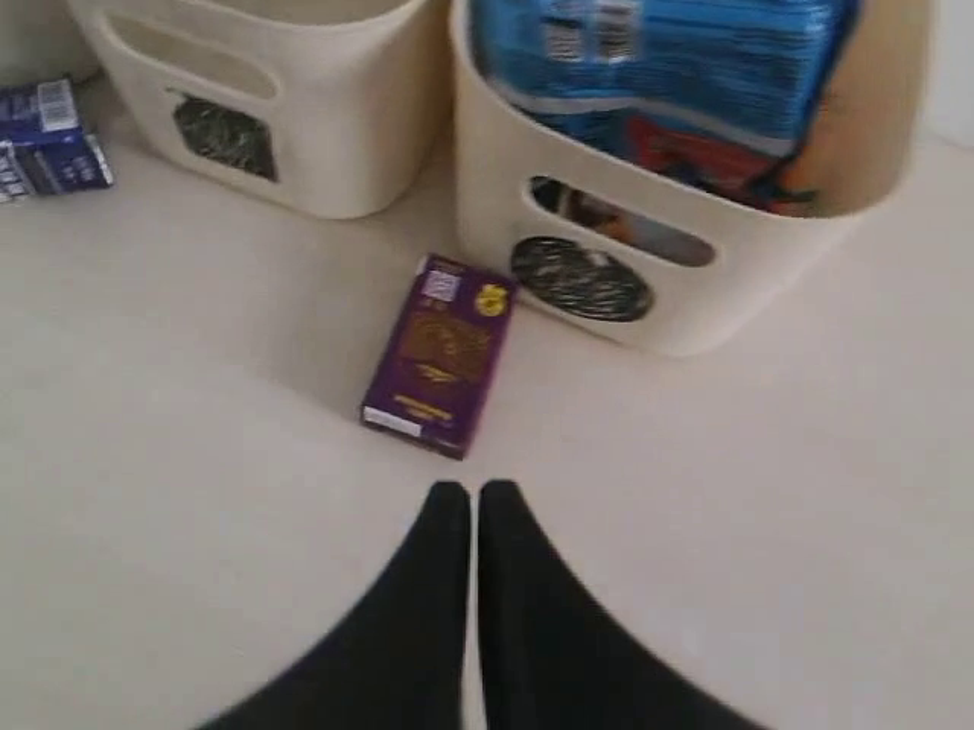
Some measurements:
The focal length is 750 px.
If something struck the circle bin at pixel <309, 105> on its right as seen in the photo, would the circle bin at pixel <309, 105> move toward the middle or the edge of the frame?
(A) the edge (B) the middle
(A) the edge

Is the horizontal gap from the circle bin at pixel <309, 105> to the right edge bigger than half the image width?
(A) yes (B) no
(A) yes

